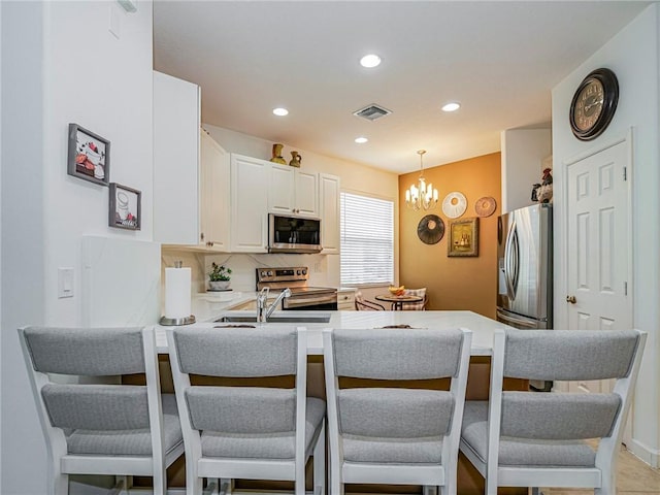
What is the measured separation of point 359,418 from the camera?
114 cm

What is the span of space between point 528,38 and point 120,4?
8.10ft

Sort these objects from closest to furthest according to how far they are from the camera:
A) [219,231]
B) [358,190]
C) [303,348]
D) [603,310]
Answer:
1. [303,348]
2. [603,310]
3. [219,231]
4. [358,190]

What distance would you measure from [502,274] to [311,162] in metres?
2.86

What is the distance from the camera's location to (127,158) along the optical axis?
6.15 ft

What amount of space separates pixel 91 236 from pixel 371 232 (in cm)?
475

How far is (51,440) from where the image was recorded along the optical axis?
1205 millimetres

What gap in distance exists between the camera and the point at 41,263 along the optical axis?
4.39ft

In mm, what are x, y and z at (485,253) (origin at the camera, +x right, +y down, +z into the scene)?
(2170, 79, 5062)

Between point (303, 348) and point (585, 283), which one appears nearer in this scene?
point (303, 348)

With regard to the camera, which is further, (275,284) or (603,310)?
(275,284)

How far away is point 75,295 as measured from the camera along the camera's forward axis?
1.49 metres

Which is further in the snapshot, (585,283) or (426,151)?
(426,151)

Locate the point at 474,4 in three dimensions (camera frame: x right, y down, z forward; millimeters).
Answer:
(842, -1411, 2104)

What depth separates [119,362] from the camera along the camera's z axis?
3.67 ft

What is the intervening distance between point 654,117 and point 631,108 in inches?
8.2

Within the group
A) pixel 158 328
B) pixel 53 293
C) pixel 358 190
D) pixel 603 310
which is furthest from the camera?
pixel 358 190

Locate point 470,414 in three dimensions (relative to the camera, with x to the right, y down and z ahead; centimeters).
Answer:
(56, 66, 143)

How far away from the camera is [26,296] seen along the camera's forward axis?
1343 mm

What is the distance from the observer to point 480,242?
5133 mm

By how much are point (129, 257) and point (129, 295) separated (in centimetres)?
19

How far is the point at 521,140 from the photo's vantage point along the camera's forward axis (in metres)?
4.11

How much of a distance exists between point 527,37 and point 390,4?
101 centimetres
